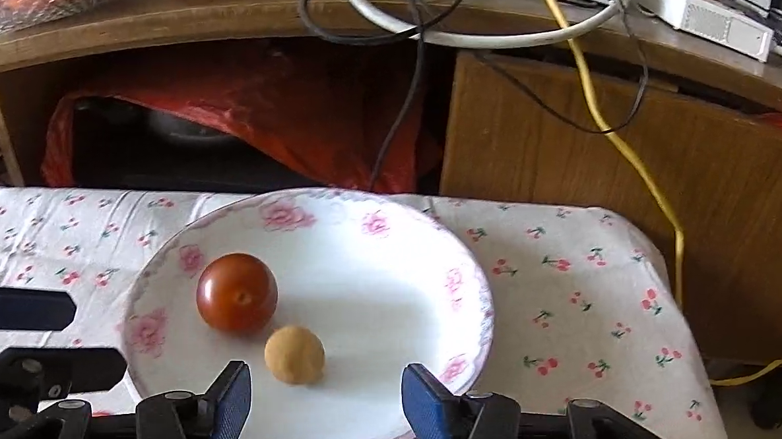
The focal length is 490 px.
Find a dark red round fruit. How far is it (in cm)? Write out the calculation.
Location: (237, 293)
Edge pixels: (237, 253), (237, 337)
Apparent span = 337 - 253 = 84 px
Real span: about 4.2 cm
Distance from the camera = focal length * real span / apparent span = 490 * 4.2 / 84 = 24.5 cm
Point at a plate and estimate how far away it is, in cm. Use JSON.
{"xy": [471, 318], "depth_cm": 22.8}
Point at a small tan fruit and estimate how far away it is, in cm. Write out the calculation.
Location: (294, 356)
Edge pixels: (264, 355), (325, 355)
Apparent span = 325 - 264 = 61 px
Real span: about 2.8 cm
Distance from the camera = focal length * real span / apparent span = 490 * 2.8 / 61 = 22.5 cm
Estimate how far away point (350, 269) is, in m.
0.283
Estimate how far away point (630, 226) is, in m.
0.300
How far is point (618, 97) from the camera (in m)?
0.259
